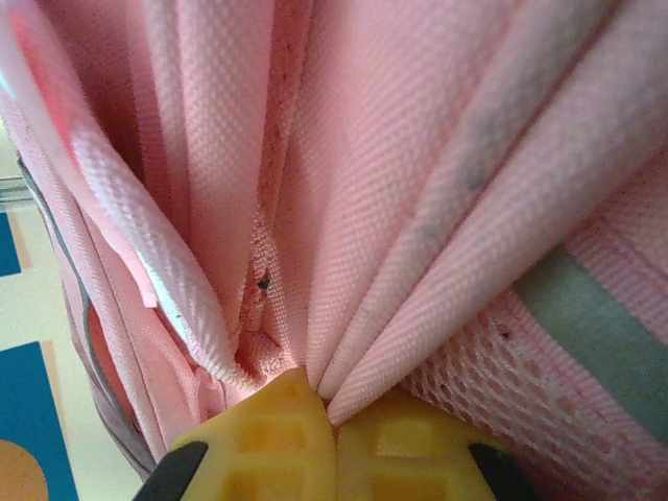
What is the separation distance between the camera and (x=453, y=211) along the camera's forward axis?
0.053 metres

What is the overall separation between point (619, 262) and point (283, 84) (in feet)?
0.190

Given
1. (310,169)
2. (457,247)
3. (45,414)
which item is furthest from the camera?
(45,414)

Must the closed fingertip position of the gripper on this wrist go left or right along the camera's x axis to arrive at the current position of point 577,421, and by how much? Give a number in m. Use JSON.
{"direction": "right", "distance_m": 0.035}

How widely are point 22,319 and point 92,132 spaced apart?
70.1 centimetres

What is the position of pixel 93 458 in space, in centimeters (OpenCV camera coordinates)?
(-35.9, 31.3, 61.0)

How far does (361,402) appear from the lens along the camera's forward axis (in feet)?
0.231

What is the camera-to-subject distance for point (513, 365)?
62 mm

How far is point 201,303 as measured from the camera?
0.255 ft

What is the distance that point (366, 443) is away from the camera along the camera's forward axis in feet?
0.210

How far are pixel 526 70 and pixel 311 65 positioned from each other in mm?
36

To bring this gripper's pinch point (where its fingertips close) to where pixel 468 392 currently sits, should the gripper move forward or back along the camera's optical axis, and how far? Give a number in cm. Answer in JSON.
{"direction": "back", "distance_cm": 2.5}

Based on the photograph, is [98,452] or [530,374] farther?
[98,452]

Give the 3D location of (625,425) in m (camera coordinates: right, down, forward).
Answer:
(0.041, 0.024, 0.056)

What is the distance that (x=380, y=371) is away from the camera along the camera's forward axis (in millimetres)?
66

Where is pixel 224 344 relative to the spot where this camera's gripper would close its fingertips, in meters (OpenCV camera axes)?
(-0.024, -0.014, -0.008)

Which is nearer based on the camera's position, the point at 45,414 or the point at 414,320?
the point at 414,320

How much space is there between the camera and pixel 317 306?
77mm

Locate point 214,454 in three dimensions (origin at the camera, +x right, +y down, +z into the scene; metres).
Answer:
(-0.017, 0.030, 0.060)

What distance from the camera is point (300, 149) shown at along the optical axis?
76 mm

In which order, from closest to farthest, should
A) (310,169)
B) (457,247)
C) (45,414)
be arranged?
(457,247), (310,169), (45,414)

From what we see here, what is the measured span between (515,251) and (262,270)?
0.188 feet

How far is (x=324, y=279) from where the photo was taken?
7.4cm

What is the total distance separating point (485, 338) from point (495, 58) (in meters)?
0.041

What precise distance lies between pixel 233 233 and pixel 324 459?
0.145 feet

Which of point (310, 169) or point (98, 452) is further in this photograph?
point (98, 452)

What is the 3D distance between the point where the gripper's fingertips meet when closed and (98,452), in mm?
687
